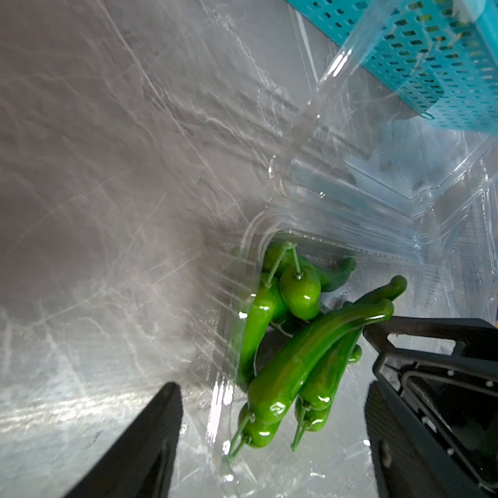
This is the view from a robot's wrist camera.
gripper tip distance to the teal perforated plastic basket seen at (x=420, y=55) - 0.20 meters
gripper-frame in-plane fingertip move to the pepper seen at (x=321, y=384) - 0.03 meters to the right and 0.06 meters down
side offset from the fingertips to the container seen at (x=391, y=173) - 0.11 meters to the right
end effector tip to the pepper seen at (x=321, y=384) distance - 0.08 meters
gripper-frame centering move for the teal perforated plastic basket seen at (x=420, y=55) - 0.09 meters to the right and 0.10 meters up
